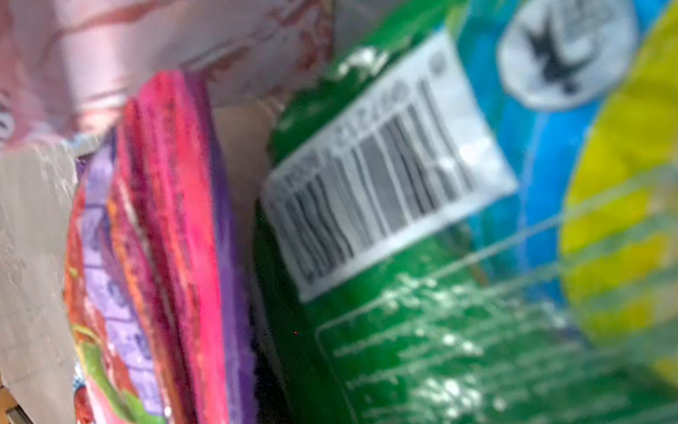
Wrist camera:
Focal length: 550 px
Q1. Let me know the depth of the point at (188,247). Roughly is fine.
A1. 74 mm

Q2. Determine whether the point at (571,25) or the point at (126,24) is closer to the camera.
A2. the point at (571,25)

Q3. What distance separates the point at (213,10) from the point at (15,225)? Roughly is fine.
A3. 300 mm

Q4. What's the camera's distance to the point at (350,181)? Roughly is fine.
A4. 70 mm

